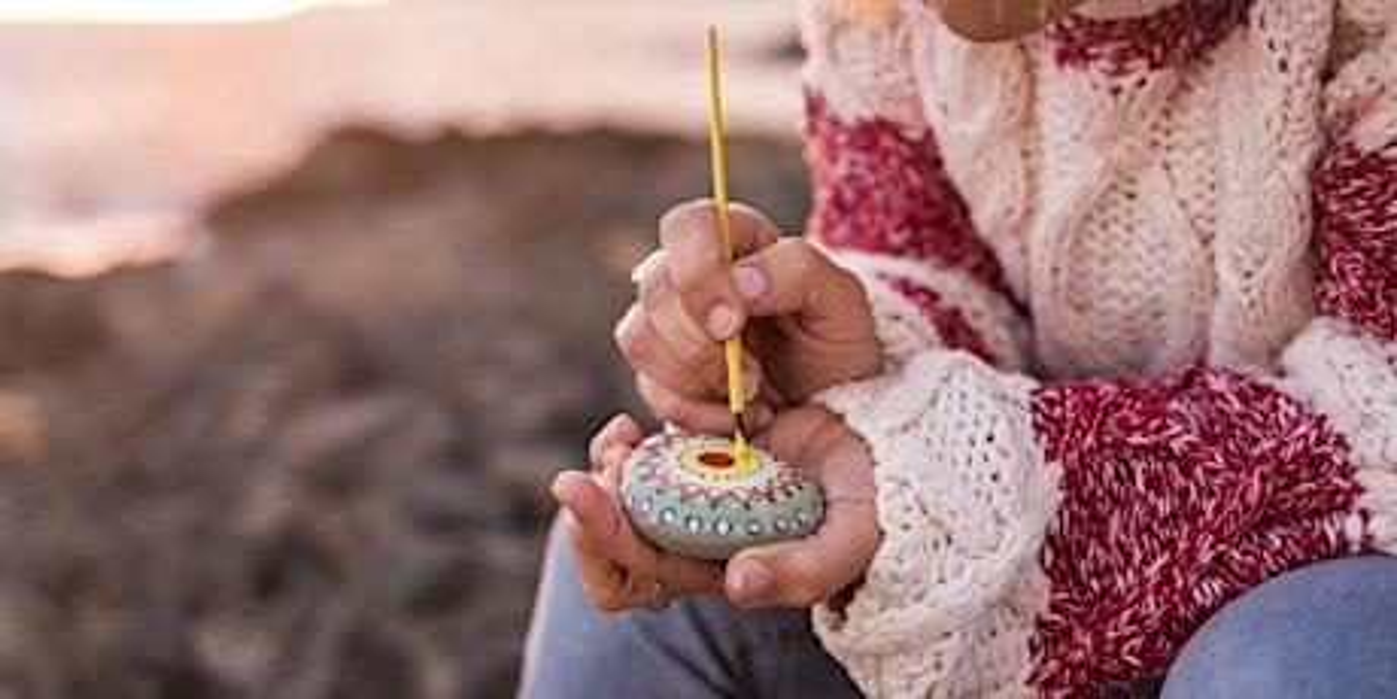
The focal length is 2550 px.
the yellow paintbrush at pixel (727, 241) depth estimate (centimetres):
101.4
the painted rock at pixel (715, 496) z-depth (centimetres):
96.2
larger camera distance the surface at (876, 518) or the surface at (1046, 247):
surface at (1046, 247)
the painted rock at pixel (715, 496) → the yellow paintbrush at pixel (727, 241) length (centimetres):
11.2
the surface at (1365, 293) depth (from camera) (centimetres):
101.0
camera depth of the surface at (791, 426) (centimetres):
105.6
